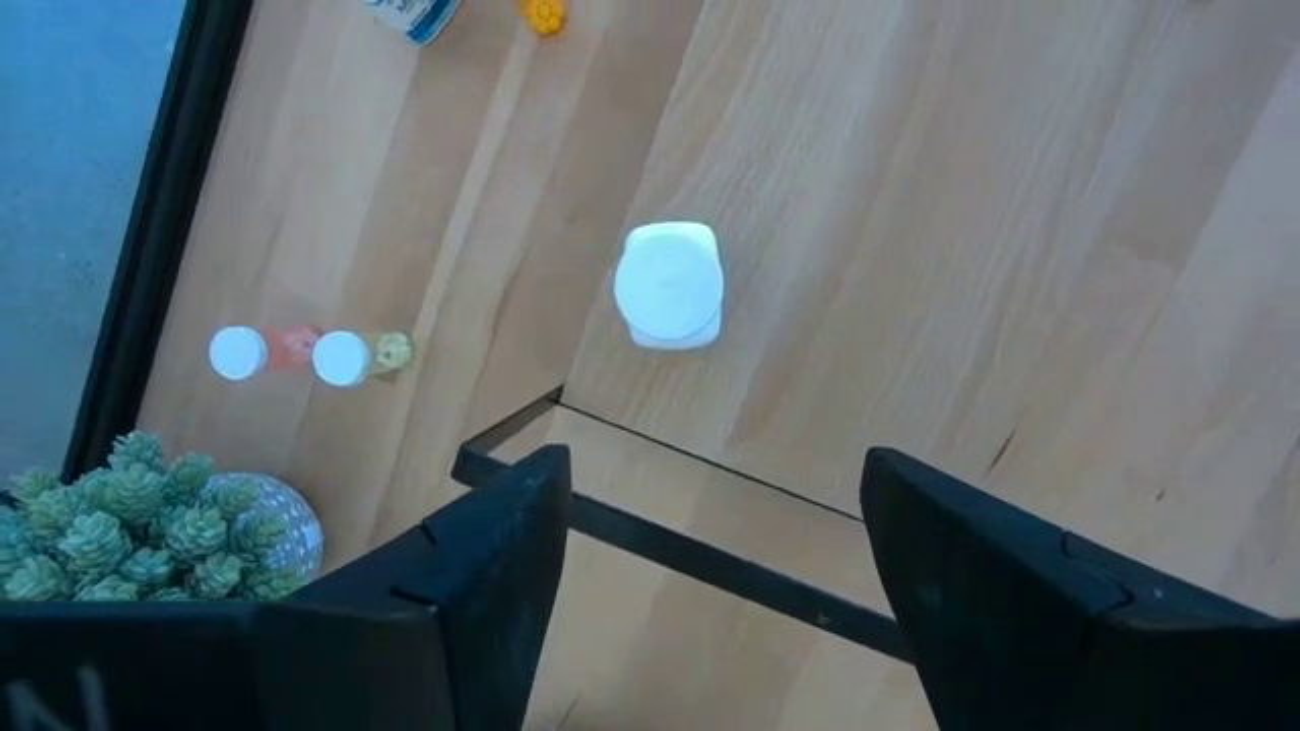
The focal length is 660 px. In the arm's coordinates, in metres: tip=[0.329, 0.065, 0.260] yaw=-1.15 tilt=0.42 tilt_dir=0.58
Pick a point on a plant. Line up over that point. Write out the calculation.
Plant: pixel (133, 535)
Going straight down, the gripper lands at: (710, 441)
Offset right in the picture ≈ -0.263 m
Offset up in the picture ≈ -0.039 m
Picture right, in the arm's axes = (cos(yaw), sin(yaw)) = (cos(-1.15), sin(-1.15)) = (0.408, -0.913)
Picture up, in the arm's axes = (-sin(yaw), cos(yaw)) = (0.913, 0.408)
Move = offset right · picture right + offset up · picture up = -0.263 · (0.408, -0.913) + (-0.039) · (0.913, 0.408) = (-0.143, 0.224) m
Goal = tip + move = (0.329, 0.065) + (-0.143, 0.224) = (0.186, 0.289) m
Length of the move = √((-0.143)² + 0.224²) = 0.266 m
Lined up already (within 0.02 m)? 0.266 ≥ 0.02, so no
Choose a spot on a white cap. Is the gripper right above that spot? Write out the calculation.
White cap: pixel (236, 348)
Going straight down, the gripper lands at: (710, 441)
Offset right in the picture ≈ -0.237 m
Offset up in the picture ≈ 0.049 m
Picture right, in the arm's axes = (cos(yaw), sin(yaw)) = (cos(-1.15), sin(-1.15)) = (0.408, -0.913)
Picture up, in the arm's axes = (-sin(yaw), cos(yaw)) = (0.913, 0.408)
Move = offset right · picture right + offset up · picture up = -0.237 · (0.408, -0.913) + 0.049 · (0.913, 0.408) = (-0.052, 0.236) m
Goal = tip + move = (0.329, 0.065) + (-0.052, 0.236) = (0.277, 0.301) m
Length of the move = √((-0.052)² + 0.236²) = 0.242 m
Lined up (within 0.02 m)? 0.242 ≥ 0.02, so no
